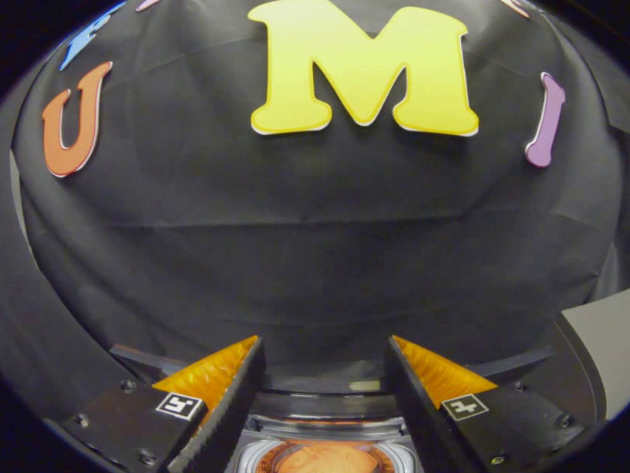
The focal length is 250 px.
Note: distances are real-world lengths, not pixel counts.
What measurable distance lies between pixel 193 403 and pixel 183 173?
0.40 meters

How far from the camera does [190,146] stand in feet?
1.13

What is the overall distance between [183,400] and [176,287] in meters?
0.51

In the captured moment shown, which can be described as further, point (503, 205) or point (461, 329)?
point (461, 329)

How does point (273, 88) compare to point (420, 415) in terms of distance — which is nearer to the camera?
point (420, 415)

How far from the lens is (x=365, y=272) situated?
1.577 feet

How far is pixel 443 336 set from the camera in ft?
2.00

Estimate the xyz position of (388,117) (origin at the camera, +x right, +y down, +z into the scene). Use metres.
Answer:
(0.108, -0.211, 0.328)

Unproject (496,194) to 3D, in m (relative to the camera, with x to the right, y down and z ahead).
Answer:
(0.359, -0.103, 0.393)

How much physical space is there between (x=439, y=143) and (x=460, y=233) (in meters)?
0.21

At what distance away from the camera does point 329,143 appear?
1.153ft

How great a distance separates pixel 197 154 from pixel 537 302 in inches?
41.29

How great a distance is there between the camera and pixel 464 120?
0.31m

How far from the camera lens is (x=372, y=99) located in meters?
0.31

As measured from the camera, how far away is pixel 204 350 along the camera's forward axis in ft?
2.11

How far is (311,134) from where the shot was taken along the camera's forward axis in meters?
0.34

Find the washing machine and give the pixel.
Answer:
(323, 429)

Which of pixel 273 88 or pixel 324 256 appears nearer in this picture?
pixel 273 88
